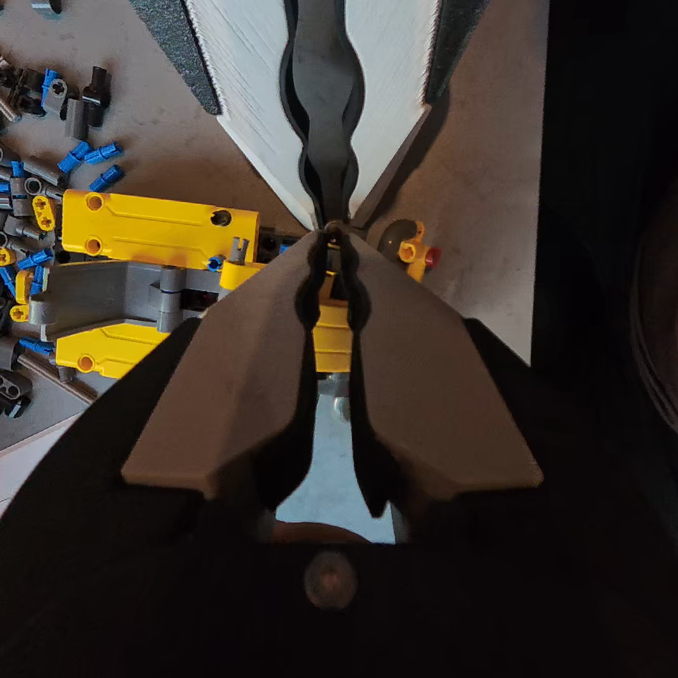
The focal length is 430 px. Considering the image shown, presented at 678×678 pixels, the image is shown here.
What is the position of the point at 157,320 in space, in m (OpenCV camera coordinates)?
(-0.068, -0.009, 0.162)

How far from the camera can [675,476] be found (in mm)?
329

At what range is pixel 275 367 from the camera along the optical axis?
0.278ft

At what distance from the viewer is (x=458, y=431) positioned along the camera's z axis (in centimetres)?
7.4

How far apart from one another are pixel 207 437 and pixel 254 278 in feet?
0.151

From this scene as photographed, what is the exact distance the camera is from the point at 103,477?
0.068 m

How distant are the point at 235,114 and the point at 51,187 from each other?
11.1 cm

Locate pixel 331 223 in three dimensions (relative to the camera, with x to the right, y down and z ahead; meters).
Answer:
(-0.003, -0.045, 0.160)

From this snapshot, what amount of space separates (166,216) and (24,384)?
0.392 feet

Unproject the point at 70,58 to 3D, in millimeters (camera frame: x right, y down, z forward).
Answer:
(-114, -120, 167)

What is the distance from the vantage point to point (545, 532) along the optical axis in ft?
0.206

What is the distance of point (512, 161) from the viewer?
0.572 ft

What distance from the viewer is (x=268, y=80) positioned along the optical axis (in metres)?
0.111

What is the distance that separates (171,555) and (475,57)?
7.60 inches

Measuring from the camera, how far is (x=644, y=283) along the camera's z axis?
0.295 metres

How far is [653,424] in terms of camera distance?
329 millimetres
